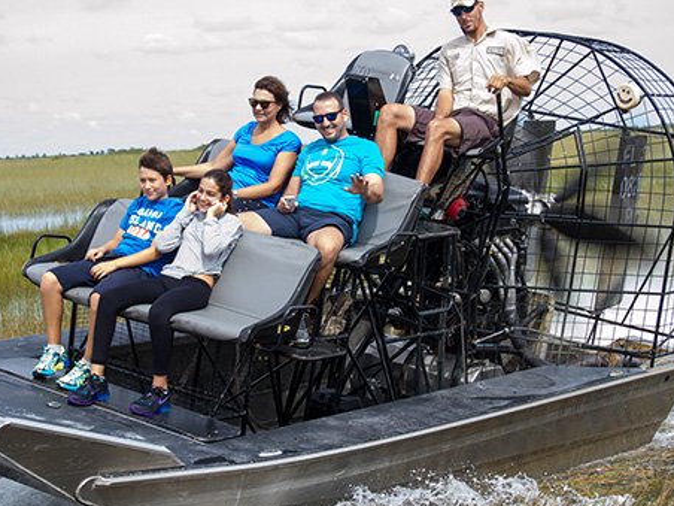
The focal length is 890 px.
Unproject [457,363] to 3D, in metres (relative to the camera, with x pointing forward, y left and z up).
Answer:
(6.43, -0.86, -0.79)

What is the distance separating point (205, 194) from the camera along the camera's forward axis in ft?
17.1

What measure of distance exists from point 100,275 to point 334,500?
6.31 feet

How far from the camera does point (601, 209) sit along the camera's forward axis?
23.5ft

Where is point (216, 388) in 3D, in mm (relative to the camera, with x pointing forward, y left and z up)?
(6556, 877, -991)

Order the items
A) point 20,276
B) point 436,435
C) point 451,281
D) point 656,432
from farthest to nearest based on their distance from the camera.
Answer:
1. point 20,276
2. point 656,432
3. point 451,281
4. point 436,435

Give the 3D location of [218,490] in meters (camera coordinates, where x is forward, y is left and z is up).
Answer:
(4.38, 0.58, -1.15)

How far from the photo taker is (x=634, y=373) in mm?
6496

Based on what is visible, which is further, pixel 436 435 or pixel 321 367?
pixel 321 367

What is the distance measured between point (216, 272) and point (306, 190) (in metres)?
0.92

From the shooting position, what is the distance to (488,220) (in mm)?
6589

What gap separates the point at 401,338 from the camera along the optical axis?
6.01 m

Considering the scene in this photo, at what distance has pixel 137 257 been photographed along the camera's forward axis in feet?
17.6

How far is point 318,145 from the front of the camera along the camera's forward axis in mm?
5900

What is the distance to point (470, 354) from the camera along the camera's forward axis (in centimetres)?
685

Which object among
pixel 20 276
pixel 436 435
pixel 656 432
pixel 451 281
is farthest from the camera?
pixel 20 276

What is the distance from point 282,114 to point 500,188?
167 cm

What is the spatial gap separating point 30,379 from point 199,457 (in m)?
1.45

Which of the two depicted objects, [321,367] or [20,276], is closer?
[321,367]

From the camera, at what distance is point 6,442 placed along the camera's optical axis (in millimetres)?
3782

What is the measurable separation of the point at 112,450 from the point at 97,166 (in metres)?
29.3

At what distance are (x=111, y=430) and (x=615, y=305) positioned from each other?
14.3 ft

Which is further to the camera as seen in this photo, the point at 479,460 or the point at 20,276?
the point at 20,276
